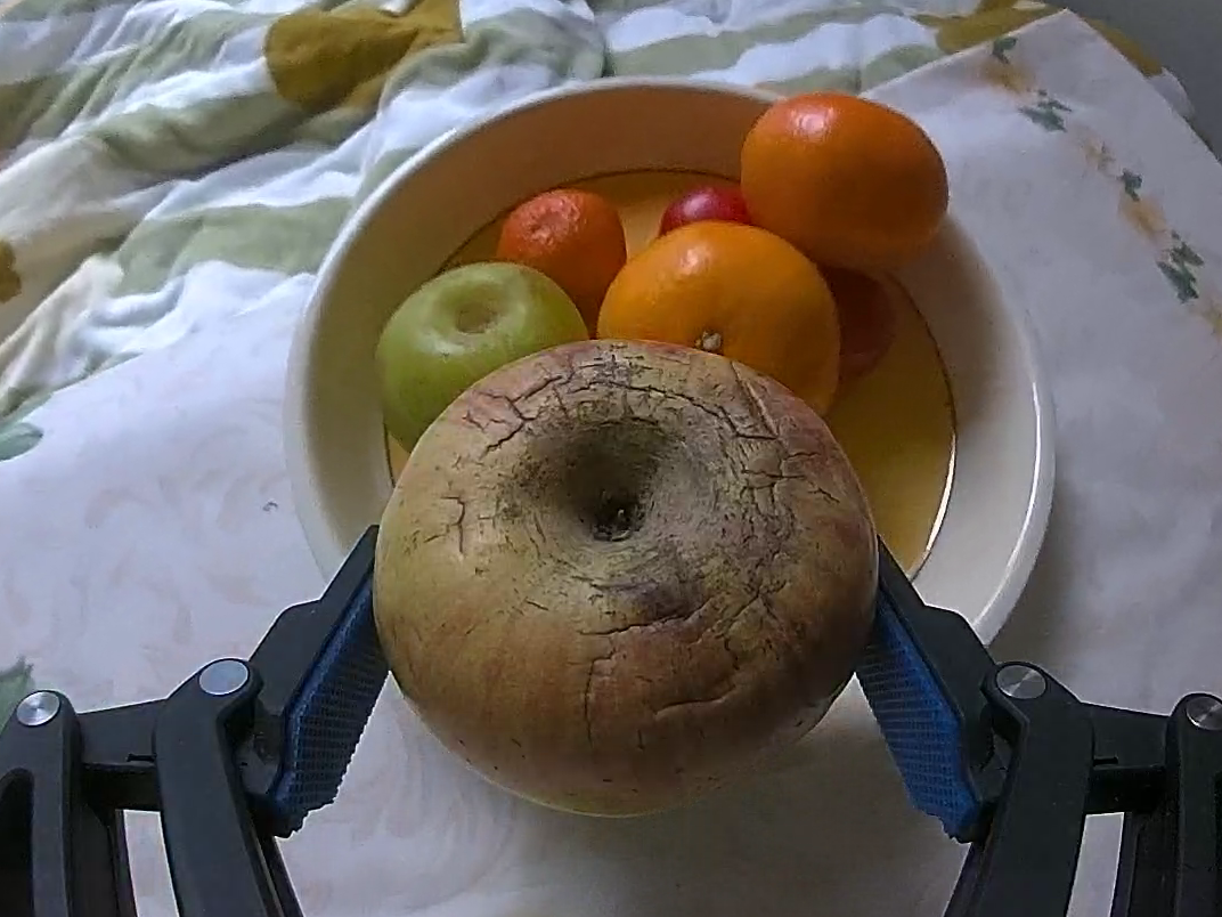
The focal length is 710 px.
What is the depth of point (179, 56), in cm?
50.4
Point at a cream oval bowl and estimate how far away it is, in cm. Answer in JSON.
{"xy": [595, 129], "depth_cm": 21.7}
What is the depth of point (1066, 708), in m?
0.060
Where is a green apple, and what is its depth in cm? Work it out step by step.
Position in the image: (474, 319)
Edges: (379, 388), (553, 281)
Size in the image = sqrt((553 - 379)^2 + (388 - 281)^2) = 204 px
True size: about 4.6 cm
Distance = focal length * true size / size in the image = 710 * 4.6 / 204 = 16.0 cm
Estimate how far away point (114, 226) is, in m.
0.440
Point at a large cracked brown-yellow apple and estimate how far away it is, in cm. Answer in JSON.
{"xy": [627, 582], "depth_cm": 7.4}
